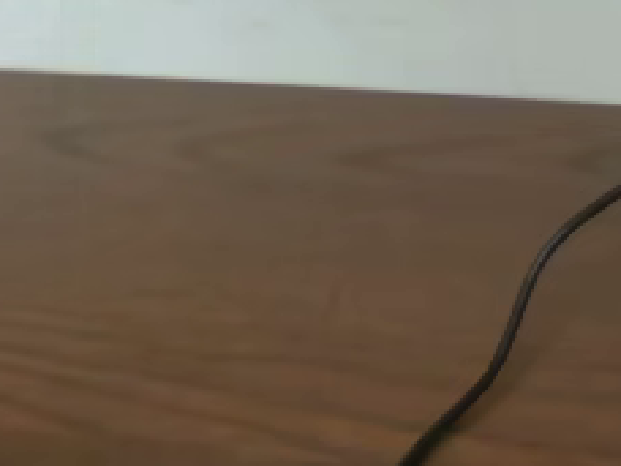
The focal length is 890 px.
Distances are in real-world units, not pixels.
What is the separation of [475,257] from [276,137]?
0.599 ft

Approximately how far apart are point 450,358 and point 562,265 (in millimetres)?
92

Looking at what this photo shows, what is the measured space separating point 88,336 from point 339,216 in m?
0.15

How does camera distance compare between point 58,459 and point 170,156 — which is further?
point 170,156

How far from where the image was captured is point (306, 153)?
1.811 feet

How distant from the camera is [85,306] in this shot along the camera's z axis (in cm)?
43.2

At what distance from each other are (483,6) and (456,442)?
347mm

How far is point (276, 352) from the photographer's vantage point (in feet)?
1.28

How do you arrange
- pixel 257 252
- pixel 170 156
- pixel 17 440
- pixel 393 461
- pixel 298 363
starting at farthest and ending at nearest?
pixel 170 156, pixel 257 252, pixel 298 363, pixel 17 440, pixel 393 461

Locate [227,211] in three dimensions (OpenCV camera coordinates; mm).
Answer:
(-43, -12, 498)

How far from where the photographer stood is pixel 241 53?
0.65 m

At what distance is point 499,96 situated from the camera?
610 millimetres

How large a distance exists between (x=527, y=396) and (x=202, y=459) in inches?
5.11

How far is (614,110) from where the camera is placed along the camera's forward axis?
0.58 meters

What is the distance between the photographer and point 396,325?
1.310 ft

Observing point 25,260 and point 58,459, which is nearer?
point 58,459

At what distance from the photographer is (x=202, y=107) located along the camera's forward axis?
623mm

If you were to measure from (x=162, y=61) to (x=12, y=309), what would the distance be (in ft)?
0.94

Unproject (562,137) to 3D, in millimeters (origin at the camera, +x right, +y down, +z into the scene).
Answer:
(162, -61, 550)

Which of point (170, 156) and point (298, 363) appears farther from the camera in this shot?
point (170, 156)

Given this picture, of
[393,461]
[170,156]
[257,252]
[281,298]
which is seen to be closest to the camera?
[393,461]

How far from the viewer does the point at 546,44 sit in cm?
58.6

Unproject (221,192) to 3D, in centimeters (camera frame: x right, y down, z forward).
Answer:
(-4.8, -2.3, 51.7)
